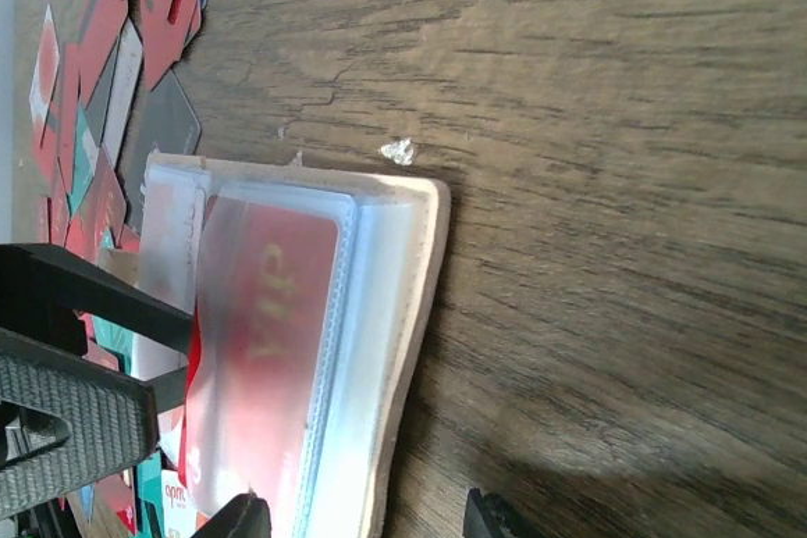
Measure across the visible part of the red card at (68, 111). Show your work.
True span ~ 8.3 cm
Edges: (64, 184), (72, 43)
Apparent span = sqrt((72 - 64)**2 + (184 - 43)**2) = 141 px
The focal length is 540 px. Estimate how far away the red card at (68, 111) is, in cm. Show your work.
Depth = focal length * true span / apparent span = 540 * 8.3 / 141 = 31.8 cm
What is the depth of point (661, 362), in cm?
7.4
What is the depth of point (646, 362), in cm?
7.6
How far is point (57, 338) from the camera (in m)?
0.167
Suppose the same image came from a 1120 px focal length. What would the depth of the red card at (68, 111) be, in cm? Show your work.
Depth = focal length * true span / apparent span = 1120 * 8.3 / 141 = 65.9 cm
